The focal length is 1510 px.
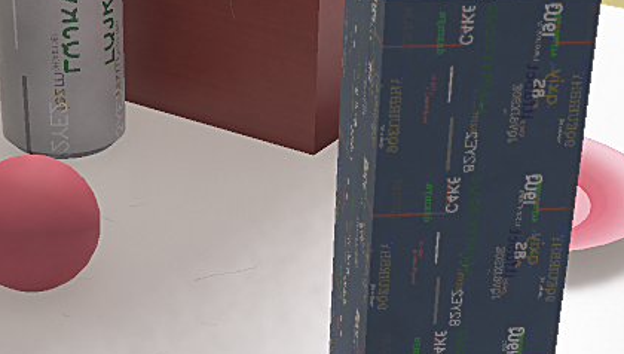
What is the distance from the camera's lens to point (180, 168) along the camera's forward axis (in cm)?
86.8

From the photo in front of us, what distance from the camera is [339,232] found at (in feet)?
1.89

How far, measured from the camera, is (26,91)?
2.800 feet

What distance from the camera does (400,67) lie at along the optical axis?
1.583 ft

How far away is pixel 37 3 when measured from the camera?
82.7cm

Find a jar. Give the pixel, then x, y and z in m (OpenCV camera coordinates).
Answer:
(58, 18), at (-0.139, -0.087, 0.831)

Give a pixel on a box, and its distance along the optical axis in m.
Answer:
[452,229], 0.512 m

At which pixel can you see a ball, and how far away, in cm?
(31,223), 69.9 cm

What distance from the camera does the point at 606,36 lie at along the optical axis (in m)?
1.08

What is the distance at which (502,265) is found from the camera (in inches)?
20.50

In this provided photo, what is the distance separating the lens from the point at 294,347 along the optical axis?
0.70m

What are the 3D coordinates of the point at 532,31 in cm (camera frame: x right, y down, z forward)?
(7.0, -4.6, 48.4)
